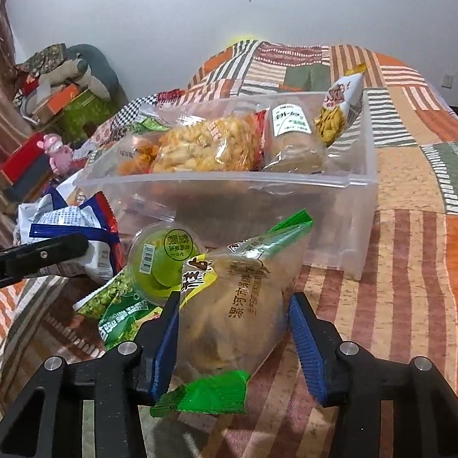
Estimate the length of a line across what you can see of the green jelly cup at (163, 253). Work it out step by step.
Actual size ≈ 5.4 cm
Opposite edges: (137, 291), (182, 228)
Size in pixels = √((182 - 137)² + (291 - 228)²) = 77 px
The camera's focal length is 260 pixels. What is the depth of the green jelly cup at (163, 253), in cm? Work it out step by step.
Distance = focal length × actual size / size in pixels = 260 × 5.4 / 77 = 18.2 cm
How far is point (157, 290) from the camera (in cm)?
16.9
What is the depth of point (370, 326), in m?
0.130
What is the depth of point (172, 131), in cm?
18.9
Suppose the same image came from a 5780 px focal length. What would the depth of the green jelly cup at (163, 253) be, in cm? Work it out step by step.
Distance = focal length × actual size / size in pixels = 5780 × 5.4 / 77 = 405.4 cm
